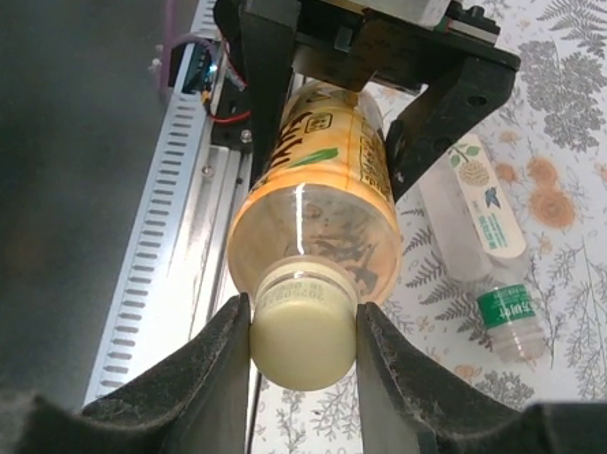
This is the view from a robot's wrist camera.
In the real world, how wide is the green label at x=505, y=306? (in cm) 2.7 cm
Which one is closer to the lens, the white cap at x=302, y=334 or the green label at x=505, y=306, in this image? The white cap
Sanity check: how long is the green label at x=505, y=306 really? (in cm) 4.0 cm
